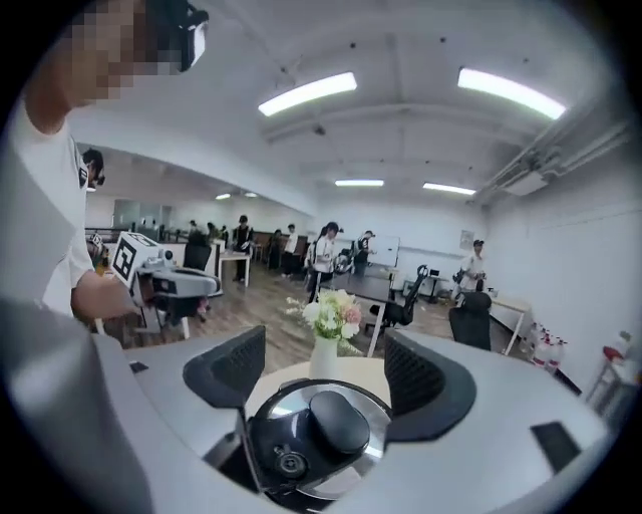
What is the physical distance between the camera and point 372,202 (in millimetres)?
4841

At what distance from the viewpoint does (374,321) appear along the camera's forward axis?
2582mm

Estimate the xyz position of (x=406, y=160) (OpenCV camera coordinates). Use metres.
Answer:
(2.066, -2.363, 3.070)

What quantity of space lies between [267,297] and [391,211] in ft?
14.616

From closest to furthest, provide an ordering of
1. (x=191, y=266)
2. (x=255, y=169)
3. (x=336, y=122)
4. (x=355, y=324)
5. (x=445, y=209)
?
(x=355, y=324)
(x=191, y=266)
(x=336, y=122)
(x=255, y=169)
(x=445, y=209)

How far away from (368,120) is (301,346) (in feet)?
12.031

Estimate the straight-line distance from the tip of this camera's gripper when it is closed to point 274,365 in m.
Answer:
1.671

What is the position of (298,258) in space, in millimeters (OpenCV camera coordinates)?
(-933, 94, 5724)

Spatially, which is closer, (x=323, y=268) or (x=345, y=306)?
(x=345, y=306)

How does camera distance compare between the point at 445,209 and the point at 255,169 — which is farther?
the point at 445,209

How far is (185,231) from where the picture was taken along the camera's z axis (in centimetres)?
490.1

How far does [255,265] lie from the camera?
6.186 metres

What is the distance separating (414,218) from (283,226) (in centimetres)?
494.1

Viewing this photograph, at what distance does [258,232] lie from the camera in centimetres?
650.7

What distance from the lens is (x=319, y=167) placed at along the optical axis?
4233mm

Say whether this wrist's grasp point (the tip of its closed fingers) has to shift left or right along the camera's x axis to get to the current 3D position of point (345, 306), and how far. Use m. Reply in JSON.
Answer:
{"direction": "right", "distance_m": 0.073}

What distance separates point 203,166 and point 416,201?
220.18 inches

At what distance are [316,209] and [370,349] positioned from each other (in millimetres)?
4909

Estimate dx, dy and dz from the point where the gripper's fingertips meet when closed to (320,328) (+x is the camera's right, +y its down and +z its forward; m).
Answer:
(0.001, 0.148, 0.287)

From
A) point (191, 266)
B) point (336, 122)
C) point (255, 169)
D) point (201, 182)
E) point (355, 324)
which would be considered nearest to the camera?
point (355, 324)

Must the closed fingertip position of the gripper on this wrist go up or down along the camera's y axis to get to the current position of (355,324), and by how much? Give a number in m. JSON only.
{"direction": "down", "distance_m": 0.142}

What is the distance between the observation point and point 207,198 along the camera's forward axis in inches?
220.58

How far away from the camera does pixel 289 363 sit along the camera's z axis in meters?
1.375

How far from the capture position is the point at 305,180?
15.228 ft

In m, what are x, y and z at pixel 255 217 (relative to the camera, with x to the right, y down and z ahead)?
(-2.975, -1.708, 6.225)

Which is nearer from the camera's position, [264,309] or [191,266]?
[191,266]

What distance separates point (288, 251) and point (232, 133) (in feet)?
12.143
